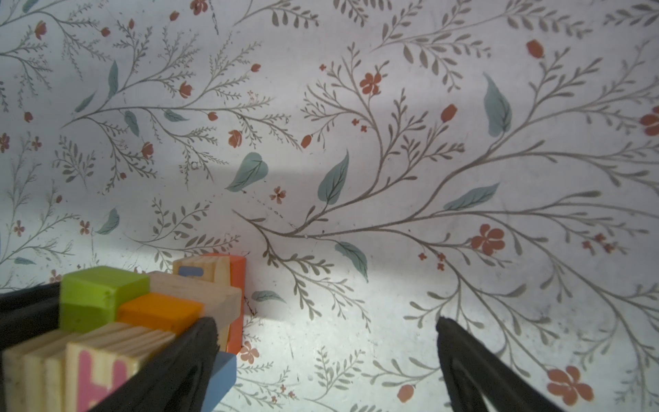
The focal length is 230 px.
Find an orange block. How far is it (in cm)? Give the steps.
Pixel: (156, 311)
Opposite edges: (123, 303), (196, 321)
Size in pixels = sqrt((196 - 123)**2 + (321 - 303)**2) = 75 px
Real size ~ 2.9 cm
Distance from the camera = focal length * real size / size in pixels = 230 * 2.9 / 75 = 8.9 cm
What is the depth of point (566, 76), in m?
0.118
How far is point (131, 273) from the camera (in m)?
0.101
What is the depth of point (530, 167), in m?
0.121
